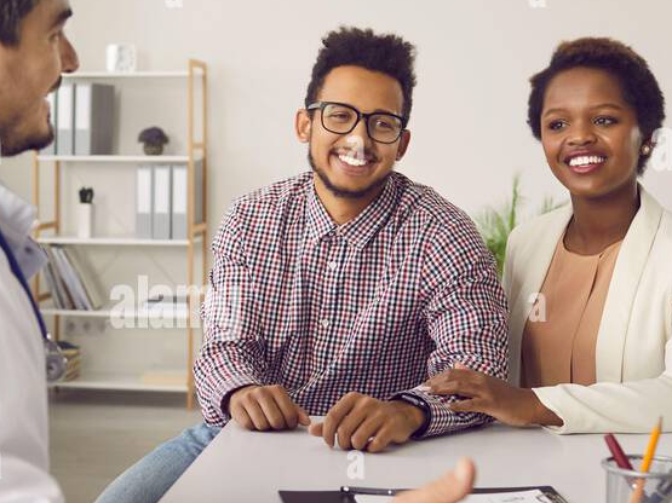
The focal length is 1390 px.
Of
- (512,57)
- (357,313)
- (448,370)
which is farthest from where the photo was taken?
(512,57)

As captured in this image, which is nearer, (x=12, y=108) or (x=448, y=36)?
(x=12, y=108)

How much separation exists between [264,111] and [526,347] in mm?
3906

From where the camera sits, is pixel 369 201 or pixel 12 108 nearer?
pixel 12 108

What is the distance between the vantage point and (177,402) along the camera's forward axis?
6.11 meters

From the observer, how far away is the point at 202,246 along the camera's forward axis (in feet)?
20.8

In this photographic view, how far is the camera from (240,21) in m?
6.20

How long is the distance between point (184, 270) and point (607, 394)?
440cm

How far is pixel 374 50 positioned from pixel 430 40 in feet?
12.4

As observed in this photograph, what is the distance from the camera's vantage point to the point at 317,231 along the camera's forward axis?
2.38 meters

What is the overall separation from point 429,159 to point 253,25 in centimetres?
97

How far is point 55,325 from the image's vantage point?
640cm

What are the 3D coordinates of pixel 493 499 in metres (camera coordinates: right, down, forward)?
(0.17, 0.28, 1.56)

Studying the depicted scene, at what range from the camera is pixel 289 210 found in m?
2.42

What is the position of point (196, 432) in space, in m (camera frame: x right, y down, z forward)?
(-0.23, 0.30, 2.27)

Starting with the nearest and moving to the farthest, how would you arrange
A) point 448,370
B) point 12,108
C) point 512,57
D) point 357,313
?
point 12,108 → point 448,370 → point 357,313 → point 512,57

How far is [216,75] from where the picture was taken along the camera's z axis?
6.22 m

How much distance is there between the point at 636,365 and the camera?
7.35 ft

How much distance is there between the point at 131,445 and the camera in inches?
203

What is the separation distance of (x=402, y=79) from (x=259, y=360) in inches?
21.2

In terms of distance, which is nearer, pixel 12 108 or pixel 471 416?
pixel 12 108

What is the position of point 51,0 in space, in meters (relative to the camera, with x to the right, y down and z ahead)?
(-0.26, -0.23, 1.29)

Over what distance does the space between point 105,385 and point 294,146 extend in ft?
4.40
